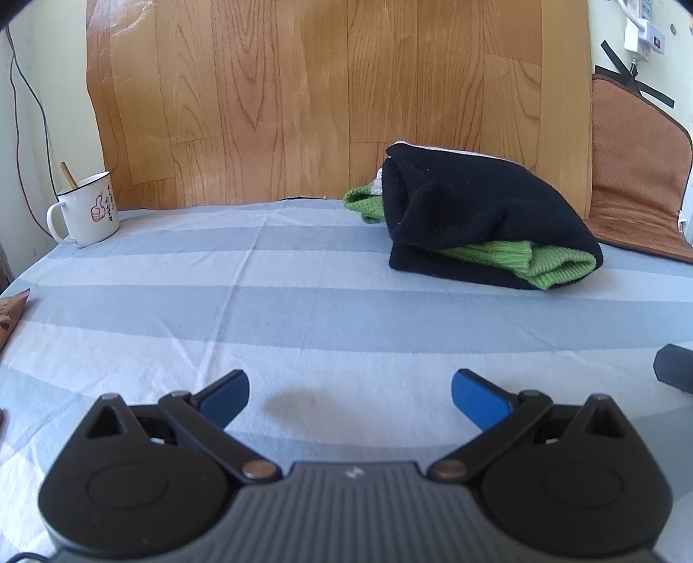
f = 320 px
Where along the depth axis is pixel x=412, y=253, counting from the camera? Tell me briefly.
Looks like 9.9 in.
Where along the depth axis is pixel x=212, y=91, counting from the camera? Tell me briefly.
Looks like 13.7 in.
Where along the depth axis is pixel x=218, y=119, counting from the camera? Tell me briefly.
Looks like 14.7 in.
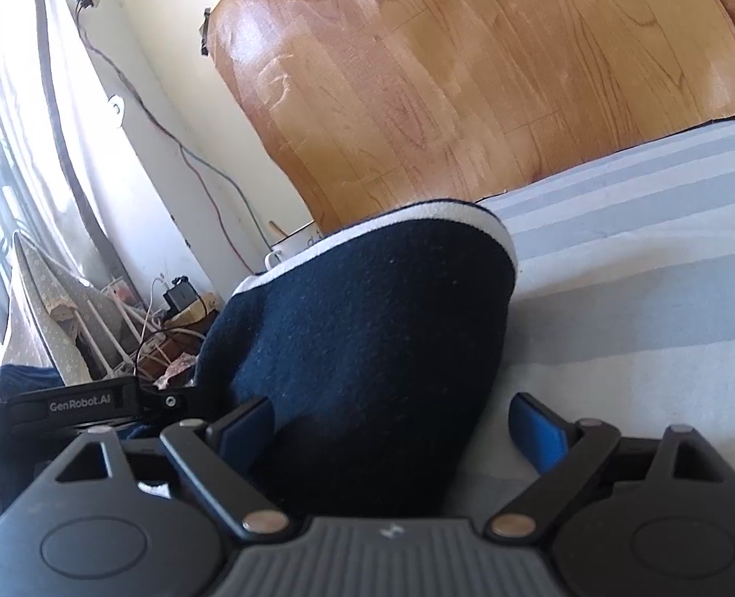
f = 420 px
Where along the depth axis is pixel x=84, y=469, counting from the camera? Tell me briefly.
Looks like 2.7 in.
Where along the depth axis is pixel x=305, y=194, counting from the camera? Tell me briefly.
Looks like 29.3 in.
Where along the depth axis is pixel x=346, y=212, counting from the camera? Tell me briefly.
Looks like 28.1 in.
